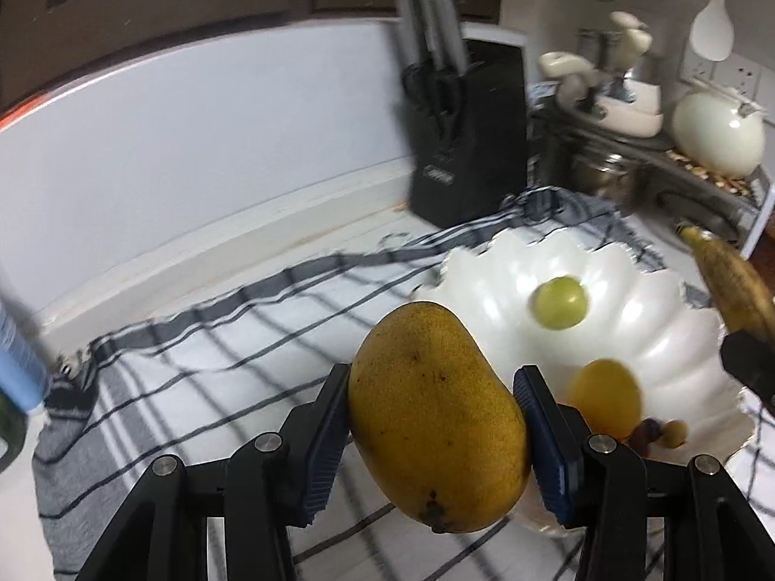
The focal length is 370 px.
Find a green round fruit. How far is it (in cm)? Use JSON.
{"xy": [561, 302], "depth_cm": 31.5}
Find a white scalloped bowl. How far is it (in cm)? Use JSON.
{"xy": [638, 321], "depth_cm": 32.9}
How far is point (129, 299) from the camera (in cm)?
28.7
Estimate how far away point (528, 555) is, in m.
0.185
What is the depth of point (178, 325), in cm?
29.9
